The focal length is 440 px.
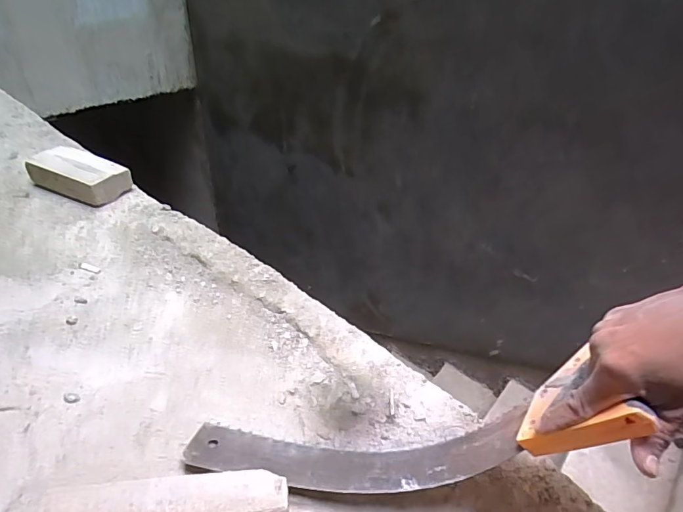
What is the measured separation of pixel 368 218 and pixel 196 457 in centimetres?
152.6

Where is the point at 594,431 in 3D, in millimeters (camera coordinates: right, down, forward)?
(187, 130, 323)

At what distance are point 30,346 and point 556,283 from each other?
1.506 meters

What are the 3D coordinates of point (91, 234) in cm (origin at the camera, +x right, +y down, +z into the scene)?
(-46.8, -4.0, 81.6)

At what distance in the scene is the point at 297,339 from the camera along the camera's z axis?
0.621 meters

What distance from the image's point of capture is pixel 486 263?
5.232 ft

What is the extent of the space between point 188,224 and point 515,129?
1.270 meters

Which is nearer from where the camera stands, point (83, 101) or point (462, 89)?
point (462, 89)

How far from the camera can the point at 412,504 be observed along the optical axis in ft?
1.494

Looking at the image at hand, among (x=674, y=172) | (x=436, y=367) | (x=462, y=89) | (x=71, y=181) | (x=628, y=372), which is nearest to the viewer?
(x=628, y=372)

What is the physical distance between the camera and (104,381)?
56.0 cm

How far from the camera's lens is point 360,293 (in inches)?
83.84

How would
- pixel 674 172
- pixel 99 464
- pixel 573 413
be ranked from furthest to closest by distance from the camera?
pixel 674 172, pixel 99 464, pixel 573 413

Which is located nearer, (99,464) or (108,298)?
(99,464)

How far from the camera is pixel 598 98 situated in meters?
1.539

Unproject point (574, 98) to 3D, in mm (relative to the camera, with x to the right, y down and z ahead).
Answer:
(824, -557, 1537)

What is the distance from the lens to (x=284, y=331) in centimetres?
63.3

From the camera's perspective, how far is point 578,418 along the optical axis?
0.329 meters

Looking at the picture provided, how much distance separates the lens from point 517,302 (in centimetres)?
162.7

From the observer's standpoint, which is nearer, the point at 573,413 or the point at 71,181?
the point at 573,413

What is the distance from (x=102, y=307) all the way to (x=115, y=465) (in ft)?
0.883

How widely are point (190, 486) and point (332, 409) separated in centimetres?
20.6

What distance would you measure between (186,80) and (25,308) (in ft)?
6.151
